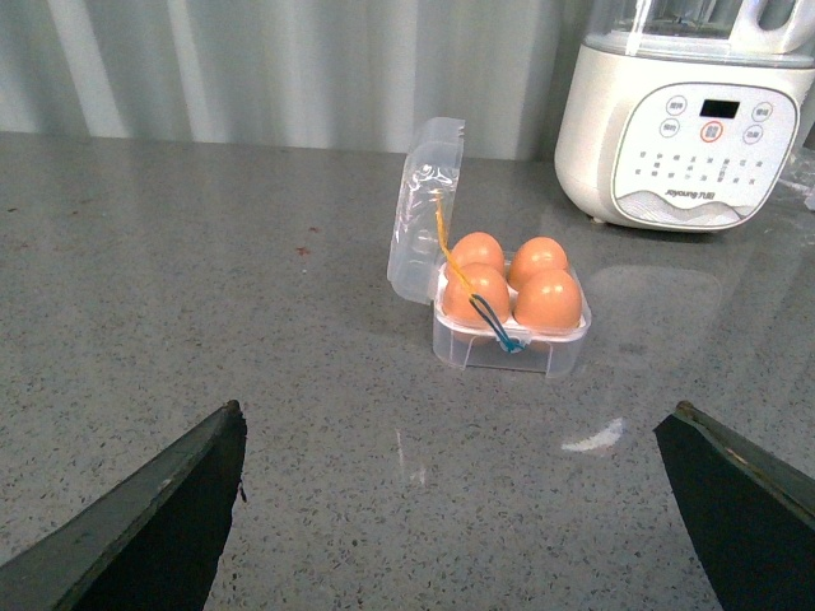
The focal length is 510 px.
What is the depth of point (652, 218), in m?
0.50
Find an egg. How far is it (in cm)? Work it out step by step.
Pixel: (541, 253)
Edge pixels: (509, 271), (562, 248)
Size in the image = √((562 - 509)² + (271 - 248)²) = 58 px
True size ≈ 3.9 cm
Depth = focal length × true size / size in the image = 510 × 3.9 / 58 = 34.3 cm
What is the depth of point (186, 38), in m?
0.68
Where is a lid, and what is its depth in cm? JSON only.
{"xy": [425, 172], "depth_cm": 31.5}
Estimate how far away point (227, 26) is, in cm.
66.8
